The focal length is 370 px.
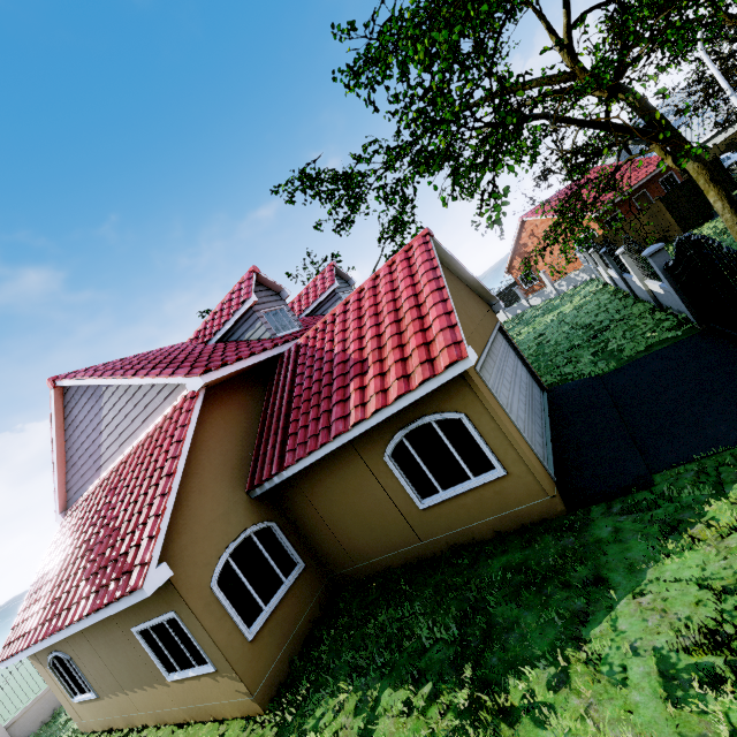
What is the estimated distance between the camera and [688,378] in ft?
25.9

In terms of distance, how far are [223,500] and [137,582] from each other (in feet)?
7.44

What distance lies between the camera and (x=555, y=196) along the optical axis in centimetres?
3172

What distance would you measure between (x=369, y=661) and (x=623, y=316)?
1418 cm

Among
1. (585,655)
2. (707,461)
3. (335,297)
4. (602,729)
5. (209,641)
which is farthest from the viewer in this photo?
(335,297)

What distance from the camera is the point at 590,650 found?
423 centimetres

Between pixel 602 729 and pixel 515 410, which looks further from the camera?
pixel 515 410

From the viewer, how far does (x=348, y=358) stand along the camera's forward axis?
27.9ft

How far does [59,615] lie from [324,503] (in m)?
6.81

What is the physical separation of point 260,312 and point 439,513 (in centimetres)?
891

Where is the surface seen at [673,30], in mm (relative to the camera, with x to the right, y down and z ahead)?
(5970, -6625, 7223)

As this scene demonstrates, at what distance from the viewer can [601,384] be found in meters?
10.1

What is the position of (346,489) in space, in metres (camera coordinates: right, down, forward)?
(-0.51, 2.74, 8.32)

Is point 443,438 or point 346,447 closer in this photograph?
point 443,438

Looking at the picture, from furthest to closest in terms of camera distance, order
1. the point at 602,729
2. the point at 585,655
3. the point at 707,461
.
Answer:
the point at 707,461, the point at 585,655, the point at 602,729

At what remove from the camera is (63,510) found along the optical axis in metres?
14.2

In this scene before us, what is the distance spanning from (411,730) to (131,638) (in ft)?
22.5

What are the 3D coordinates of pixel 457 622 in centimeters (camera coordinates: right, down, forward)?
(140, 398, 578)

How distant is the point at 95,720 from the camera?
10781 millimetres

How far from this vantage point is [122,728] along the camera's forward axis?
9922 millimetres

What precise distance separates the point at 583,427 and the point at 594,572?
3839 millimetres

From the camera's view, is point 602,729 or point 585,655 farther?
point 585,655

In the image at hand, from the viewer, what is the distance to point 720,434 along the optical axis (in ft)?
19.4
